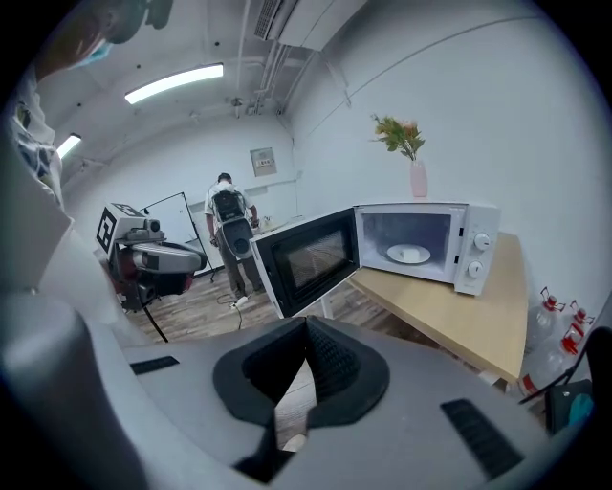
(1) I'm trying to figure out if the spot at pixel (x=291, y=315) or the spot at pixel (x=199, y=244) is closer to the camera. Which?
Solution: The spot at pixel (x=291, y=315).
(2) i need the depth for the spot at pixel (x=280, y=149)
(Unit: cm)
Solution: ~280 centimetres.
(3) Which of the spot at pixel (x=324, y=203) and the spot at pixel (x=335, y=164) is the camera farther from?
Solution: The spot at pixel (x=324, y=203).
